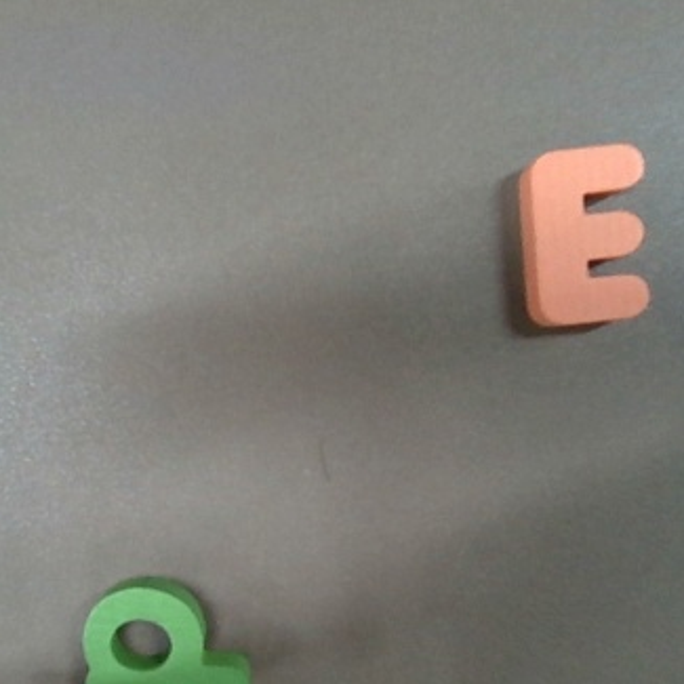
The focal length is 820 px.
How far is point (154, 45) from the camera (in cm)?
15.6
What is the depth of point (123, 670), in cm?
16.2
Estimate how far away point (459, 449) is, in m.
0.163
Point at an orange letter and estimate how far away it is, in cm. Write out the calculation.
Location: (567, 240)
Edges: (580, 150), (588, 322)
Size in the image = sqrt((588 - 580)^2 + (322 - 150)^2) = 172 px
Actual size: about 3.1 cm
Depth = focal length * actual size / size in the image = 820 * 3.1 / 172 = 14.8 cm
